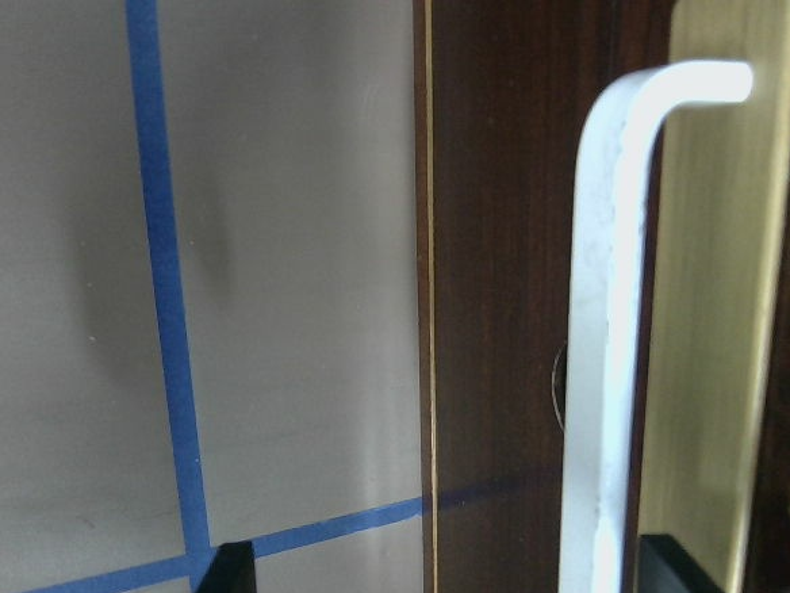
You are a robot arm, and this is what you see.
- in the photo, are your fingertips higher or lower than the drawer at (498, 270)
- lower
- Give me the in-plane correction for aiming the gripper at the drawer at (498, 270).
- right 1.0in and up 2.8in
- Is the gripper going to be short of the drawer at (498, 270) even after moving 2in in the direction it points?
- yes
